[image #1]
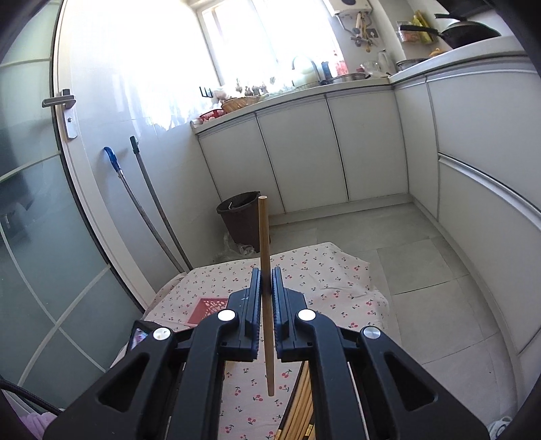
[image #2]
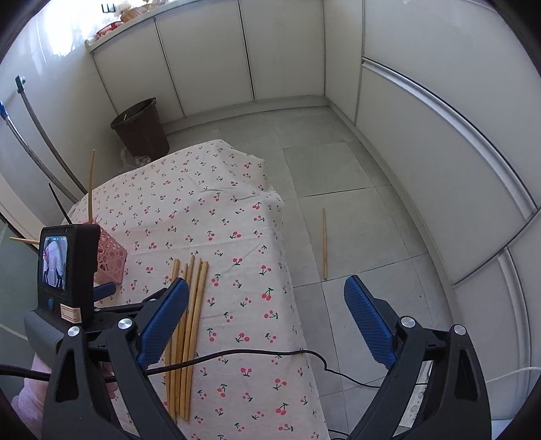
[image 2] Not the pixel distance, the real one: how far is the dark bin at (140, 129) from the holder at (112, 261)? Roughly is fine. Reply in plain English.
Straight-line distance, the dark bin at (140, 129) to the holder at (112, 261): 30 in.
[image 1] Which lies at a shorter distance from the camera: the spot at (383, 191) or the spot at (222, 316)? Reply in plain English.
The spot at (383, 191) and the spot at (222, 316) differ in depth, and the closer of them is the spot at (222, 316).
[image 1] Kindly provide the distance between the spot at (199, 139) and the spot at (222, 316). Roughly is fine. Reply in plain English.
In the real scene, the spot at (199, 139) and the spot at (222, 316) are separated by 52 in, point to point.
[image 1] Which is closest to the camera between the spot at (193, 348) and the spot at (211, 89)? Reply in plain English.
The nearer to the camera, of the spot at (193, 348) and the spot at (211, 89), is the spot at (193, 348).
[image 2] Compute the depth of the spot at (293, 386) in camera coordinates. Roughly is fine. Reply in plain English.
The estimated depth of the spot at (293, 386) from the camera is 7 in.
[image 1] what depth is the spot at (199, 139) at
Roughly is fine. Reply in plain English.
The spot at (199, 139) appears at a camera distance of 47 in.
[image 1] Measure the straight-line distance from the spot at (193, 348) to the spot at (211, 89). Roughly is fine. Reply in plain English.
distance from the spot at (193, 348) to the spot at (211, 89) is roughly 72 in
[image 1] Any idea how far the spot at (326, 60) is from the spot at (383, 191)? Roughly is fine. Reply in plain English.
Going straight from the spot at (326, 60) to the spot at (383, 191) covers 45 in.
